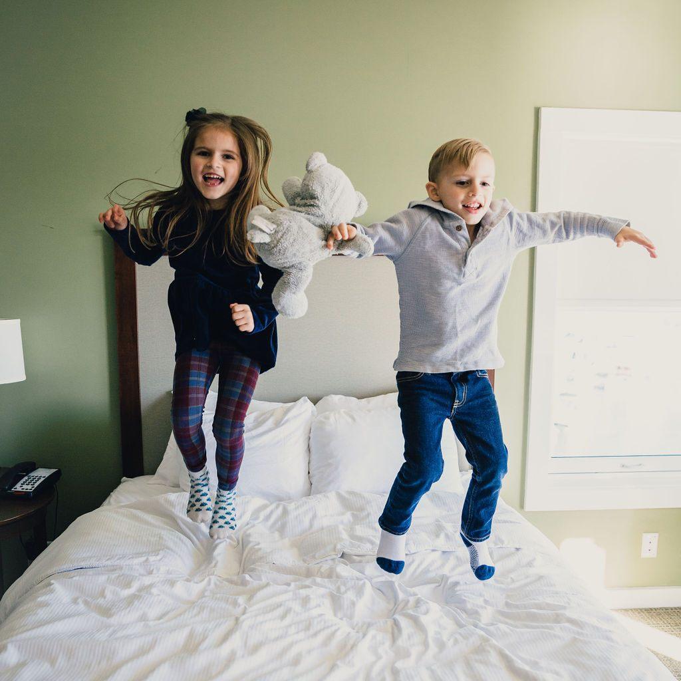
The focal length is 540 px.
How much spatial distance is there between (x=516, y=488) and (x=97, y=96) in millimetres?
2789

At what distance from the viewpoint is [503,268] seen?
1.47m

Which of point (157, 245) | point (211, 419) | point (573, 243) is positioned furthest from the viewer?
point (573, 243)

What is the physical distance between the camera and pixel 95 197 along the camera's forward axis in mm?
2512

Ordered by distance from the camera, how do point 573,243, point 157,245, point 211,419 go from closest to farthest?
point 157,245, point 211,419, point 573,243

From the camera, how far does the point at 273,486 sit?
7.36ft

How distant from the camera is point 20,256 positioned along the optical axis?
2.52 meters

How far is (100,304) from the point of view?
2.56 metres

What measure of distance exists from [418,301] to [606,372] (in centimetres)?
198

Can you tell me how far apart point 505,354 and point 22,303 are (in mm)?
2351

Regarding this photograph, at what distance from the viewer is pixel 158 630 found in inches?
54.4

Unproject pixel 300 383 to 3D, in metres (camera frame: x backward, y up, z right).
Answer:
(-2.63, -0.21, -0.19)

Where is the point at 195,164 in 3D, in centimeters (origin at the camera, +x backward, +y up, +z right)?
(-137, 44, -37)

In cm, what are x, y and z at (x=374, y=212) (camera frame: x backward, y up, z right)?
(-263, 62, 16)

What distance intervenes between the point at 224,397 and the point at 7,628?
82cm

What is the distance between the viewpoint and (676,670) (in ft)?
7.68

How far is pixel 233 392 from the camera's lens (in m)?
1.52

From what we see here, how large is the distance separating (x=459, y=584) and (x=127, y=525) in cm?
115

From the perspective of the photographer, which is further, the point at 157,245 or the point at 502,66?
the point at 502,66

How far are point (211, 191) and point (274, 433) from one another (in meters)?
1.23

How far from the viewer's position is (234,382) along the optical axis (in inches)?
59.9

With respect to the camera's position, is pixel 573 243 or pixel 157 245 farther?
pixel 573 243

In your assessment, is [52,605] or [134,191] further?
[134,191]
